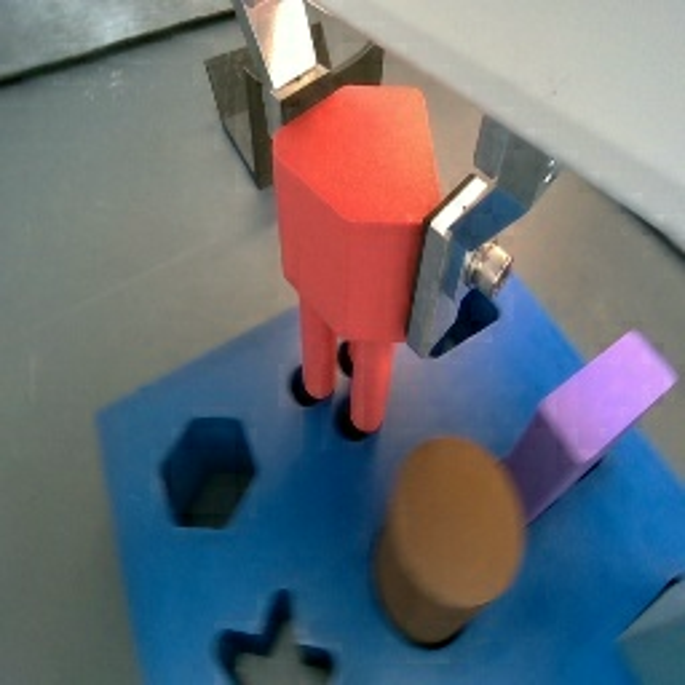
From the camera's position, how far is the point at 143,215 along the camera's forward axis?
13.03 inches

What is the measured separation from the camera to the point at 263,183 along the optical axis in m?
0.347

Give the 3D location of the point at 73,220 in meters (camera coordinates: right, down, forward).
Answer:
(-0.205, -0.074, 0.326)

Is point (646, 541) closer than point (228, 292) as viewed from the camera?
Yes

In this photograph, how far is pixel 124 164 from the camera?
1.175ft

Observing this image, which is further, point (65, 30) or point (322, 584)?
point (65, 30)

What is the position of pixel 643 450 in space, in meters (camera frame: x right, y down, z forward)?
(0.146, 0.037, 0.196)

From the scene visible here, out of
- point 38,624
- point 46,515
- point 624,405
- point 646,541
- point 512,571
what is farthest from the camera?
point 46,515

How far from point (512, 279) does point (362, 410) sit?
120 millimetres

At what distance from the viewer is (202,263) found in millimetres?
309

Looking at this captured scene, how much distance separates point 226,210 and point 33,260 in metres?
0.142

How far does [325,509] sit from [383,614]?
3.9 cm

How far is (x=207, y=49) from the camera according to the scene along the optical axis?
0.451 m

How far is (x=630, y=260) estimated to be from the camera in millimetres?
326

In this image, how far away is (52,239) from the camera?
315mm

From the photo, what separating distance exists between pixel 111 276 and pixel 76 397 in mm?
76

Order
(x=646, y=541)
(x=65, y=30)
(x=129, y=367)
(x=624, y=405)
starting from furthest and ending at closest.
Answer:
(x=65, y=30)
(x=129, y=367)
(x=646, y=541)
(x=624, y=405)

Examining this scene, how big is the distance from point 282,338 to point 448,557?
124 millimetres

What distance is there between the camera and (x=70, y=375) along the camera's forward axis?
26.2 cm

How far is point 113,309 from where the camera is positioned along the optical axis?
287 mm

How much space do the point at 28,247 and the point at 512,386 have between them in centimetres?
34.2

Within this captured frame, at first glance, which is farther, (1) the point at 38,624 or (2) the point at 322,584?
(1) the point at 38,624

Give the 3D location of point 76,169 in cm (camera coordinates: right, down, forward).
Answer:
(-21.9, -11.2, 35.3)
